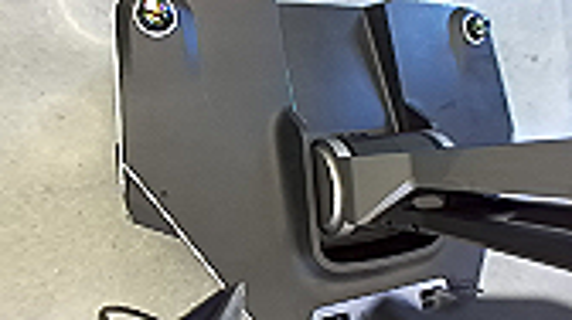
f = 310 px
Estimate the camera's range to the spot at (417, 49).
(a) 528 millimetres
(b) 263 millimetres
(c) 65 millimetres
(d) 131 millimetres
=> a
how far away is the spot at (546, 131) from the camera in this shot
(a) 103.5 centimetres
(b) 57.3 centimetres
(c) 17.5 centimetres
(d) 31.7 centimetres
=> a
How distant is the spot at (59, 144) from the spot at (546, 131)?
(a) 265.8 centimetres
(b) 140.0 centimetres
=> b
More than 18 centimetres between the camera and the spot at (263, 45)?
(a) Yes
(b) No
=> a
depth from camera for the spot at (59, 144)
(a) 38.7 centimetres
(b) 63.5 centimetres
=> b
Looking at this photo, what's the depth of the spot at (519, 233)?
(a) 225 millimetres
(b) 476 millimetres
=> a
